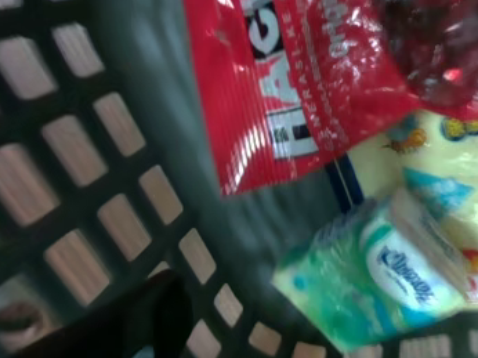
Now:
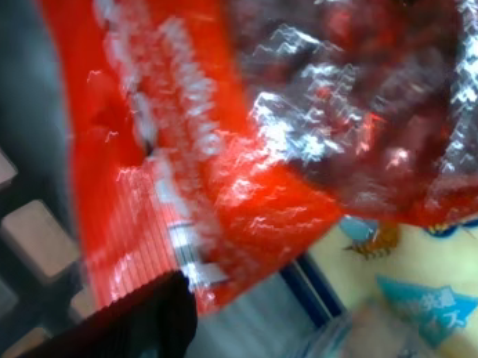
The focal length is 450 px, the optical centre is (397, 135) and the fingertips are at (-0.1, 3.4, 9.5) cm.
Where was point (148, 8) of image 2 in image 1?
out of view
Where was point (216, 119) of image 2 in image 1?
[345, 33]
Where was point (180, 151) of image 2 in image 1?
[304, 53]
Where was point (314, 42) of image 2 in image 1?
out of view
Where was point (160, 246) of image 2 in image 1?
[260, 127]
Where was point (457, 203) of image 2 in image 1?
out of view
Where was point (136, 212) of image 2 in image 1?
[244, 100]
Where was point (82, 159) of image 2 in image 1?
[200, 56]
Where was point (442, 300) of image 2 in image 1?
[446, 187]
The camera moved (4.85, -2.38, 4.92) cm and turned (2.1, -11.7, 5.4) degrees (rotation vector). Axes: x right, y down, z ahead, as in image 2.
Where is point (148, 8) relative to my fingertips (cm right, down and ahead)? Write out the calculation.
In image 1: out of view, so can't triangulate
Depth ≈ 10.3 cm
Right of the camera = (x - centre x) · depth / focal length = (148 - 397) · 10.3 / 450 = -5.7 cm
Down from the camera = (y - centre y) · depth / focal length = (8 - 135) · 10.3 / 450 = -2.9 cm
From the fingertips = (right, down, depth) - fingertips = (-5.7, -2.9, 10.3) - (-0.1, 3.4, 9.5) = (-5.6, -6.3, 0.8) cm
Between the fingers? no
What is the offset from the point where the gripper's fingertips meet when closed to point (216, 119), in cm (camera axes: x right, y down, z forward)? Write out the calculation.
In image 1: (345, 33)
Lens distortion: small
Corrected for the turn = (345, 33) rotated by (-2.1, 11.7, -5.4) degrees = (429, 52)
Shift in x = 429 - 216 = 213 px
Pixels from centre = 429 - 397 = 32 px
Depth = (focal length · move right - pixels from centre · move ahead) / shift = (450 · 4.85 - 32 · 4.92) / 213 = (2182.5 - 157.44) / 213 = 2025.06 / 213 = 9.5 cm
Right of the camera = (x - centre x) · depth / focal length = (216 - 397) · 9.5 / 450 = -3.8 cm
Down from the camera = (y - centre y) · depth / focal length = (119 - 135) · 9.5 / 450 = -0.3 cm
From the fingertips = (right, down, depth) - fingertips = (-3.8, -0.3, 9.5) - (-0.1, 3.4, 9.5) = (-3.7, -3.7, 0.0) cm
Between the fingers? no
